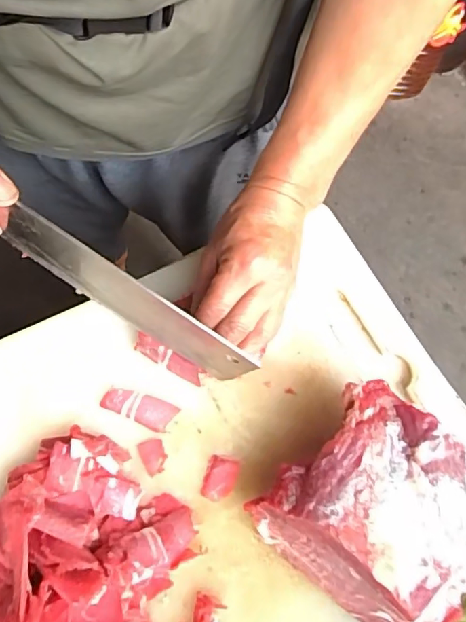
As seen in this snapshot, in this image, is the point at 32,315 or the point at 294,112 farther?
the point at 32,315

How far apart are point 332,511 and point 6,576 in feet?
0.688

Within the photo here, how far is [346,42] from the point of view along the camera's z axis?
32.0 cm

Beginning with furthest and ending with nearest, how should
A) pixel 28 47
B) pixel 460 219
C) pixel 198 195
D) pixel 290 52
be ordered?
pixel 460 219 > pixel 198 195 > pixel 290 52 > pixel 28 47

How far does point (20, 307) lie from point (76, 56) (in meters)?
1.177

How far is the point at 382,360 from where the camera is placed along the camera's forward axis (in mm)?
436

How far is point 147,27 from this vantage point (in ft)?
0.919

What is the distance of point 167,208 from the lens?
605mm

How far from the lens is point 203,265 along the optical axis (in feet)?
1.259

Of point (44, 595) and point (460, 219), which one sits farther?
point (460, 219)

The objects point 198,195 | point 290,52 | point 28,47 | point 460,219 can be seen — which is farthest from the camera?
point 460,219

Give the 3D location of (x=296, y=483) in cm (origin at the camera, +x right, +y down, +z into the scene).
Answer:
(4.0, 10.8, 34.8)

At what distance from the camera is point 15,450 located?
37.7 cm

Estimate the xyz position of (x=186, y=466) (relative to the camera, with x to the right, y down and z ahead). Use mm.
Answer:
(-35, 110, 388)

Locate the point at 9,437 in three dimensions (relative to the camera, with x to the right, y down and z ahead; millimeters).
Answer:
(-163, 90, 382)

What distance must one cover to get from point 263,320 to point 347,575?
0.537 ft

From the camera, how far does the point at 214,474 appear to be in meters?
0.387

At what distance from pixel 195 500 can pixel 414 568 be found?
146 millimetres

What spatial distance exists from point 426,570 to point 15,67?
0.399m

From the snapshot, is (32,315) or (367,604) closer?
(367,604)

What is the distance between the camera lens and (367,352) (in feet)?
1.436

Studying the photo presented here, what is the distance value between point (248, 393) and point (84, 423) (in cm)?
12.5

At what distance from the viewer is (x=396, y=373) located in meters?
0.433
